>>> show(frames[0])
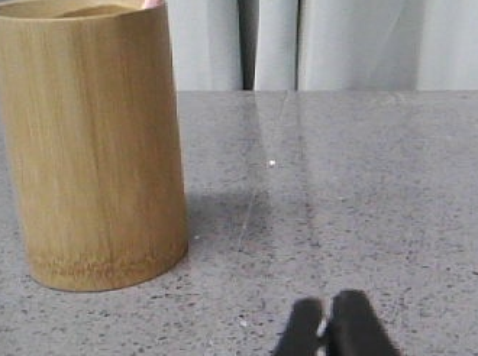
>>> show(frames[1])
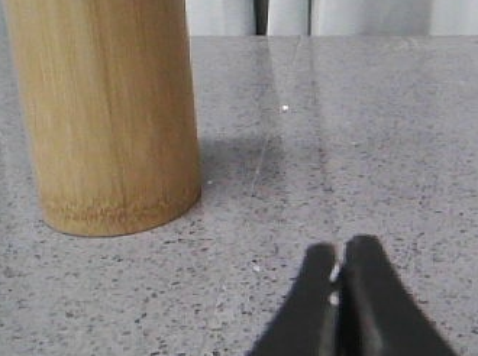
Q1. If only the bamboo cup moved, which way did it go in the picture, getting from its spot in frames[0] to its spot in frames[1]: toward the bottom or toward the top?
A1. toward the top

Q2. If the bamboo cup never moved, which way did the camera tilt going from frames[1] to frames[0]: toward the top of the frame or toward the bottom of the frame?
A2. toward the top of the frame

